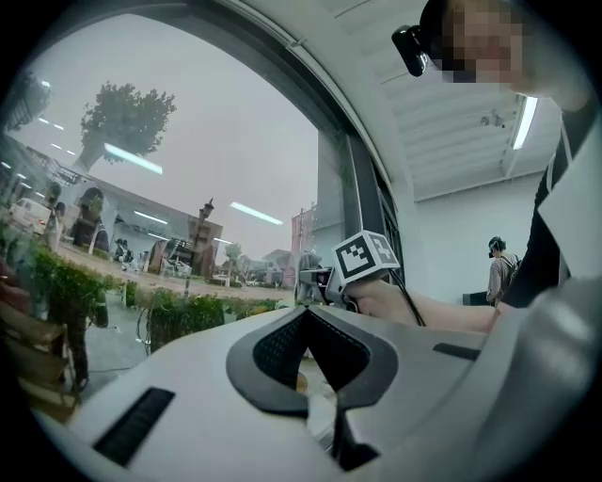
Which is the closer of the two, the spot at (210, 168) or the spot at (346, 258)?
spot at (346, 258)
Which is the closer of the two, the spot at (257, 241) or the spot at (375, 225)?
spot at (257, 241)
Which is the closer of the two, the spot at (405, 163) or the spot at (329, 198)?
spot at (329, 198)
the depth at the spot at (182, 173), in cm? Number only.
36.7
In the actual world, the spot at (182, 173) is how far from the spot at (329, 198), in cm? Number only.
76.3
